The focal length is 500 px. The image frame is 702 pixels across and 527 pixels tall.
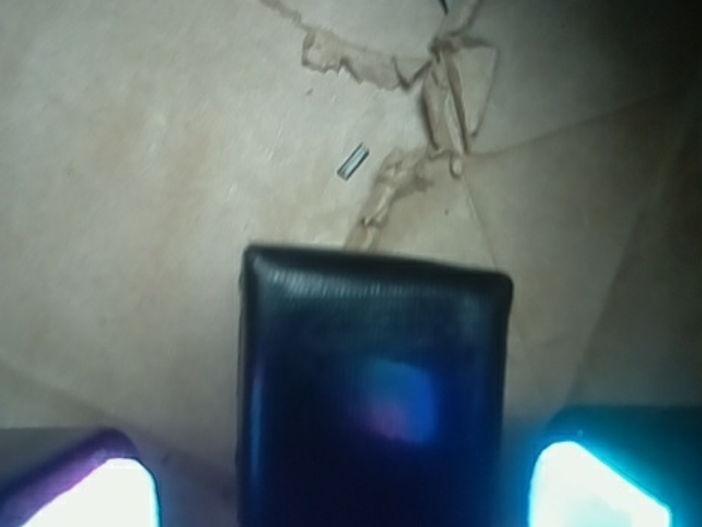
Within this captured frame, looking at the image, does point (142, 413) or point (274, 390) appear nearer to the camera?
point (274, 390)

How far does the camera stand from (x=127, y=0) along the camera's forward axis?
98mm

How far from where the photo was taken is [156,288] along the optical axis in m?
0.098

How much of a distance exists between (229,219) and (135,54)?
0.128 ft

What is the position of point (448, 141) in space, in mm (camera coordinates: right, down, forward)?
(20, -25, 105)

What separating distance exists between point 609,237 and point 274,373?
0.079 meters

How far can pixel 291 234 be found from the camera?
0.102 m

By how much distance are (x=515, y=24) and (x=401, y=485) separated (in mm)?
94

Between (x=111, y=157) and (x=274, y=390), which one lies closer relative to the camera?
(x=274, y=390)

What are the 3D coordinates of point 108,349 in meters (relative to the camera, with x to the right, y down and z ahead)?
(-0.050, 0.018, 0.097)

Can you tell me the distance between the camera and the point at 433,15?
0.105m

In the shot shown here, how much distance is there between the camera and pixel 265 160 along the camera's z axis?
0.101 meters

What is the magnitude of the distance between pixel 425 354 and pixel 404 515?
0.026 m

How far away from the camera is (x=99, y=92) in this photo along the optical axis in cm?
9.7

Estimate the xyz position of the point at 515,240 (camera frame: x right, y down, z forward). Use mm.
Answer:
(35, -5, 106)

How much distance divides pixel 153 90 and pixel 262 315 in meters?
0.057

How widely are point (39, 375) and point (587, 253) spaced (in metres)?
0.118

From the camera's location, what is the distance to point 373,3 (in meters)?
0.104

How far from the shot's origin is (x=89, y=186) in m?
0.097

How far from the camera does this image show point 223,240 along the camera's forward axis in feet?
0.328

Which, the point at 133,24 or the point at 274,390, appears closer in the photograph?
the point at 274,390
